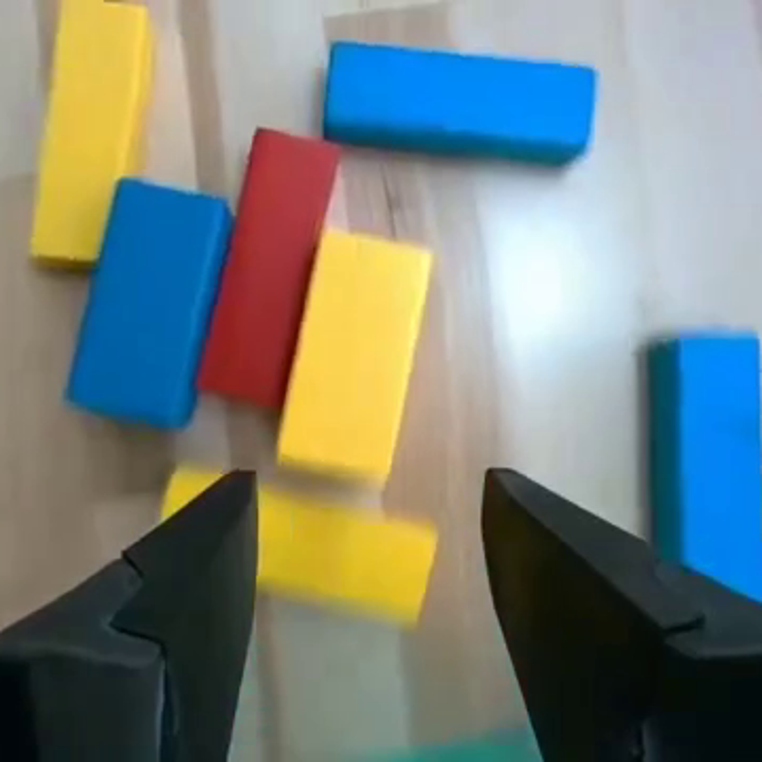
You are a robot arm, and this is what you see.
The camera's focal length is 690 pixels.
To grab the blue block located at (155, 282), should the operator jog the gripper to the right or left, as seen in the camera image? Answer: Left.
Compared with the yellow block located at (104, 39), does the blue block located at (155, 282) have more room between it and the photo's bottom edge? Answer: No.
